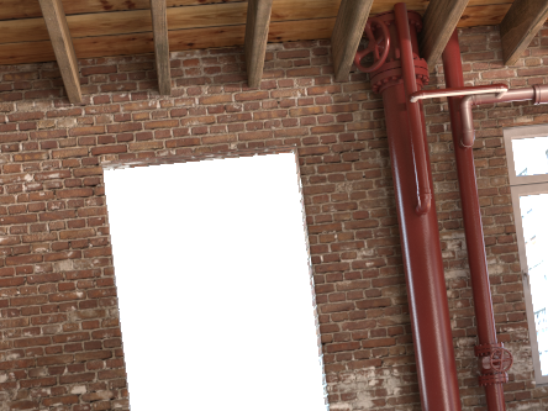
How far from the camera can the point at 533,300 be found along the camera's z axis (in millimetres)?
7414

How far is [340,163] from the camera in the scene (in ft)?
24.4

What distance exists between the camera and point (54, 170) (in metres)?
7.27

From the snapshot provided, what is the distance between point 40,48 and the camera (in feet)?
23.7

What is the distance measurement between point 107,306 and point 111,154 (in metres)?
1.00

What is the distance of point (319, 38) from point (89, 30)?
5.02 feet

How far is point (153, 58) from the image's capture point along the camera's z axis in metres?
7.49

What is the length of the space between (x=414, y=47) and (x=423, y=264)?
1423mm

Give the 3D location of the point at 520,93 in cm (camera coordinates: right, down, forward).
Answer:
(159, -71, 722)

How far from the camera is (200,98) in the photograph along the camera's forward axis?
7.45 meters

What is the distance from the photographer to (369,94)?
7.55 meters

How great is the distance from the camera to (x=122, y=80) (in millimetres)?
7443

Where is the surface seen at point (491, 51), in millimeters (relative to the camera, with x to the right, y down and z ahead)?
(1483, -1034, 7692)

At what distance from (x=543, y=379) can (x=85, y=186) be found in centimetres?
332

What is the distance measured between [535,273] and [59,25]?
3487mm

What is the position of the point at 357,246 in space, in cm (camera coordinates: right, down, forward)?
(55, 27, 731)

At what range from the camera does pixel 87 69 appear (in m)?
7.44

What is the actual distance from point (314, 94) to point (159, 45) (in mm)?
1260
